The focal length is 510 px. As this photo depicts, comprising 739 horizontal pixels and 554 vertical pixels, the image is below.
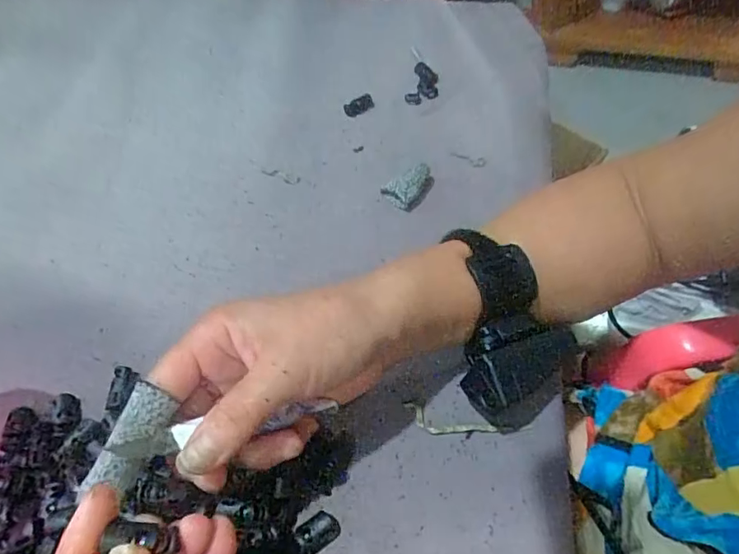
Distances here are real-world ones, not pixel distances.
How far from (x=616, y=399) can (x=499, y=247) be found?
0.649 feet

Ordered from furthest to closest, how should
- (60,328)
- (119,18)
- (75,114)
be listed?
(119,18)
(75,114)
(60,328)

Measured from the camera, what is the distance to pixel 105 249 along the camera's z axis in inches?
15.24

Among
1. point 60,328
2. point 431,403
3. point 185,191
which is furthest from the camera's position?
point 185,191

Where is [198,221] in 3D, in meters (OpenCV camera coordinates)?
(-0.135, -0.044, 0.401)

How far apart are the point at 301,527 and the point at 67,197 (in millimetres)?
325

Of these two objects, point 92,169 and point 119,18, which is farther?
point 119,18

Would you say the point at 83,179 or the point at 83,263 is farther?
the point at 83,179

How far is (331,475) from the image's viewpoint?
292 millimetres

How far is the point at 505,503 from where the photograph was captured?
0.917 ft

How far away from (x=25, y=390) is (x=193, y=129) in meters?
0.26

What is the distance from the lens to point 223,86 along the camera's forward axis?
0.49 meters

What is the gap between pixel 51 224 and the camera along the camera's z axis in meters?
0.40

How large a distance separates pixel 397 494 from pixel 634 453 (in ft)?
0.57

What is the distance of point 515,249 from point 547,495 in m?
0.14

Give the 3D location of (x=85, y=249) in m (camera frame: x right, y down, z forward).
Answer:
(-0.216, -0.021, 0.388)

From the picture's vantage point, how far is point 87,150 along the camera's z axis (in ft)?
1.47

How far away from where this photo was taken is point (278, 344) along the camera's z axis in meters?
0.23

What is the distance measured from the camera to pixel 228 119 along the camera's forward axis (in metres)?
0.47

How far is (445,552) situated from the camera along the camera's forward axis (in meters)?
0.27

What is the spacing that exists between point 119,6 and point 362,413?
529mm

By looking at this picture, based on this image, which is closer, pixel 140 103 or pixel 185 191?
pixel 185 191

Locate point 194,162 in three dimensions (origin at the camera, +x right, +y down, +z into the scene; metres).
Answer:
(-0.152, -0.099, 0.440)
